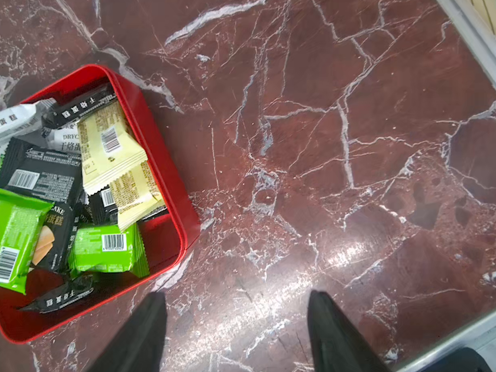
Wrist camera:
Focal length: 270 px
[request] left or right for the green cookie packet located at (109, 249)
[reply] left
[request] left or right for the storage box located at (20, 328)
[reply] left
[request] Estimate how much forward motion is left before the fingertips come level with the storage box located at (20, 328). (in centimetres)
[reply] 9.0 centimetres
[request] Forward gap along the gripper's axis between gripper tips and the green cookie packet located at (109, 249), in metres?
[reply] 0.127 metres
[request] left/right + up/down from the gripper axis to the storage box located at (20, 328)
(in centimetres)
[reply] left 19.8 centimetres; down 16.0 centimetres
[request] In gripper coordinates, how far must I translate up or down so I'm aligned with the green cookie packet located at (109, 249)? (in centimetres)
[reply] down 10.4 centimetres
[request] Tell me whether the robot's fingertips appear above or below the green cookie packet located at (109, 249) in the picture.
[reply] below
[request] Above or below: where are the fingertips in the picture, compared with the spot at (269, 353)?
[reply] above
